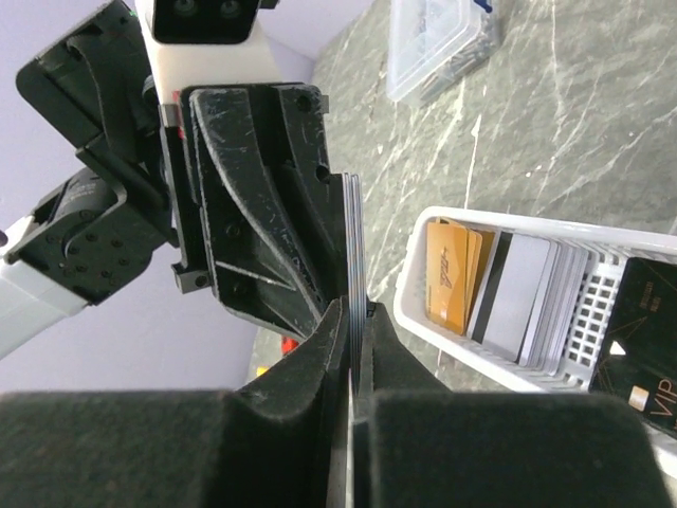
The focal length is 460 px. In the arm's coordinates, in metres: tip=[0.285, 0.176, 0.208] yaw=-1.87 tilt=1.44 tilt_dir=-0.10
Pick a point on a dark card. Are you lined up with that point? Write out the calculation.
Dark card: pixel (674, 312)
Where the gripper would land if lowered straight down: (657, 375)
Gap right in the image ≈ 0.017 m
Gap up in the image ≈ 0.029 m
Image right, in the arm's axes = (cos(yaw), sin(yaw)) = (cos(-1.87), sin(-1.87)) = (-0.295, -0.956)
Image up, in the arm's axes = (-sin(yaw), cos(yaw)) = (0.956, -0.295)
Move = gap right · image right + gap up · image up = 0.017 · (-0.295, -0.956) + 0.029 · (0.956, -0.295) = (0.023, -0.025) m
New position = tip + move = (0.285, 0.176) + (0.023, -0.025) = (0.308, 0.151) m
Distance to move = √(0.023² + (-0.025)²) = 0.034 m
Lined up (within 0.02 m)? 0.034 ≥ 0.02, so no
